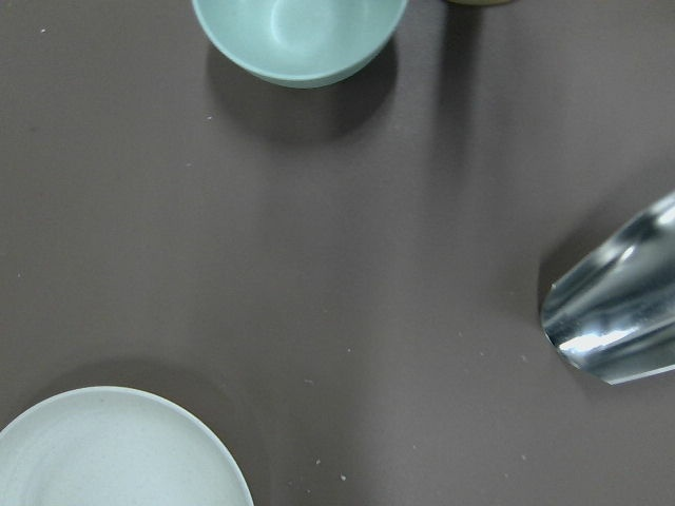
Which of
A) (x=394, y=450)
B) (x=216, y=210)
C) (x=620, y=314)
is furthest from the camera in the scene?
(x=216, y=210)

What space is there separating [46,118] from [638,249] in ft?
1.262

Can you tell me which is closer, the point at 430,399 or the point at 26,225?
the point at 430,399

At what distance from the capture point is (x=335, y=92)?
1.051 feet

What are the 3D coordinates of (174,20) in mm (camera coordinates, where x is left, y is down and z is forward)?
(113, -159, 336)

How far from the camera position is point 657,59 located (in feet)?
0.998

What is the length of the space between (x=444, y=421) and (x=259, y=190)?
185 mm

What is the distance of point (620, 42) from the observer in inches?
12.09

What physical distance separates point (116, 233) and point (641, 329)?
326mm

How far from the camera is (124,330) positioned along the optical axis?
319 millimetres

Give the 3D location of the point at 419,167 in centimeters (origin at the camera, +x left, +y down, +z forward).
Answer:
(-5.1, -5.4, 31.1)

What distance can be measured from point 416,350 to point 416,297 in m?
0.032

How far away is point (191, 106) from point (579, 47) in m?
0.255

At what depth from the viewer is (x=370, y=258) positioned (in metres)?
0.309

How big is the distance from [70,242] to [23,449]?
0.433 feet

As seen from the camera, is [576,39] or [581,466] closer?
[581,466]

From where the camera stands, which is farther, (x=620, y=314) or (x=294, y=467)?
(x=294, y=467)

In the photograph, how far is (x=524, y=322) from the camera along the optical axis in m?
0.297

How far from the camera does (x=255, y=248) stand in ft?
1.036

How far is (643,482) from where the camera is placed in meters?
0.282

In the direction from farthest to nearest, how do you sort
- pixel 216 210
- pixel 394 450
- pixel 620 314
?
1. pixel 216 210
2. pixel 394 450
3. pixel 620 314

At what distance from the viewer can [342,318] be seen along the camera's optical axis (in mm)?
307

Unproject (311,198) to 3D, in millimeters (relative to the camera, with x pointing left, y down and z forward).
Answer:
(18, -34, 315)
